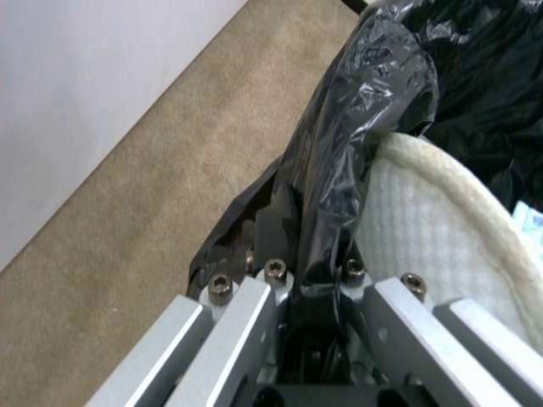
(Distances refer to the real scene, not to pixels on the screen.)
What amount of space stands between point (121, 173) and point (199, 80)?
277 mm

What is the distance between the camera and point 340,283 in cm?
9.7

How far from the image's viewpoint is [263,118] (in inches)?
29.29

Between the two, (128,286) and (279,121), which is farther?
(279,121)

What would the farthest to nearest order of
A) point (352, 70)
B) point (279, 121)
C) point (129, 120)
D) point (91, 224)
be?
1. point (279, 121)
2. point (129, 120)
3. point (91, 224)
4. point (352, 70)

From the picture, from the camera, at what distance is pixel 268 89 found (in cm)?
79.8

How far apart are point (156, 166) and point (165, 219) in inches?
3.76

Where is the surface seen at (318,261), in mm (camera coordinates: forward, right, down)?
(92, 16, 15)

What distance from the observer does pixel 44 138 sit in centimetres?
37.7

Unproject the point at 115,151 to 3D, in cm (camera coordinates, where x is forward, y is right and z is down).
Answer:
(55.6, -31.4, -7.7)

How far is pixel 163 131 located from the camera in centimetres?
61.5

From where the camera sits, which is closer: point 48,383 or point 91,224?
point 48,383

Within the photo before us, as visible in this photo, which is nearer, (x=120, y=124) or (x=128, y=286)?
(x=128, y=286)

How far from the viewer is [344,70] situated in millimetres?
114

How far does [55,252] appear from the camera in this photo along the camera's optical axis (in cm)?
45.3

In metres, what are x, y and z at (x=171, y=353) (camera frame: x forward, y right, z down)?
(0.067, -0.024, 0.028)

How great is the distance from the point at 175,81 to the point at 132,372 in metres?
0.70

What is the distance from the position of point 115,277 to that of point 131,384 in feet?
1.56

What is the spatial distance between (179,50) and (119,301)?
41.8 cm

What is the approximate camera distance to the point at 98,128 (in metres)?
0.48

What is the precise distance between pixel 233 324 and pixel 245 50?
83.7 centimetres

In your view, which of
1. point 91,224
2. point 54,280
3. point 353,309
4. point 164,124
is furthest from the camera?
point 164,124

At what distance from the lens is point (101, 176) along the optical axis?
52.8 cm
